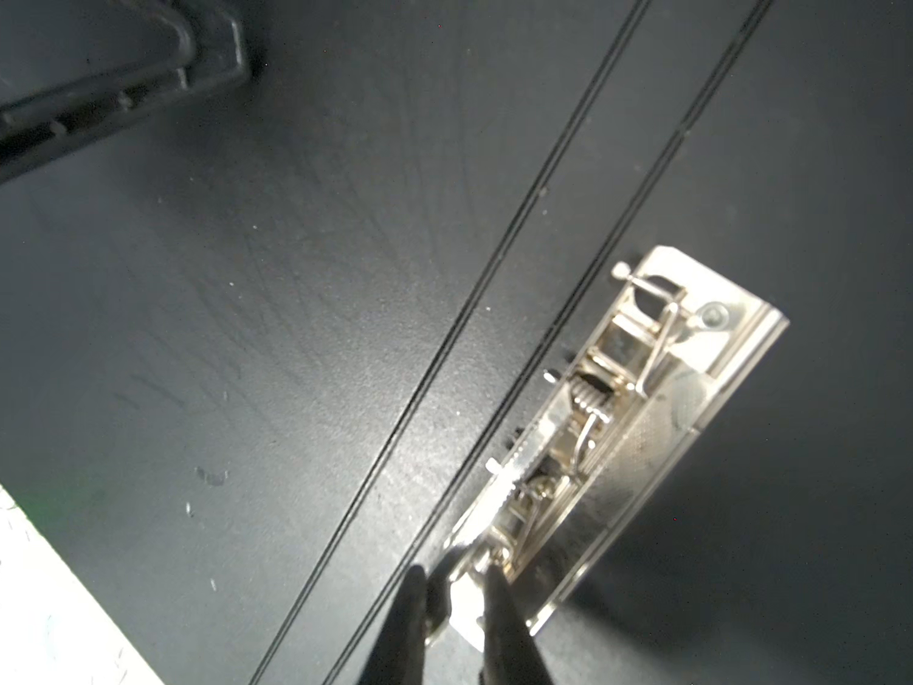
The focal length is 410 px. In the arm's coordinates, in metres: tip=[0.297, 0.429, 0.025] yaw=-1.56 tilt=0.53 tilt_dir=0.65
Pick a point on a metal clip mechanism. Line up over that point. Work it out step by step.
Metal clip mechanism: at (686, 330)
Going straight down, the gripper lands at: (465, 568)
Offset right in the picture ≈ 0.048 m
Offset up in the picture ≈ 0.055 m
Picture right, in the arm's axes = (cos(yaw), sin(yaw)) = (cos(-1.56), sin(-1.56)) = (0.011, -1.000)
Picture up, in the arm's axes = (-sin(yaw), cos(yaw)) = (1.000, 0.011)
Move = offset right · picture right + offset up · picture up = 0.048 · (0.011, -1.000) + 0.055 · (1.000, 0.011) = (0.056, -0.047) m
Goal = tip + move = (0.297, 0.429) + (0.056, -0.047) = (0.353, 0.382) m
Distance to move = √(0.056² + (-0.047)²) = 0.073 m
Lined up before moving (within 0.02 m)? 0.073 ≥ 0.02, so no
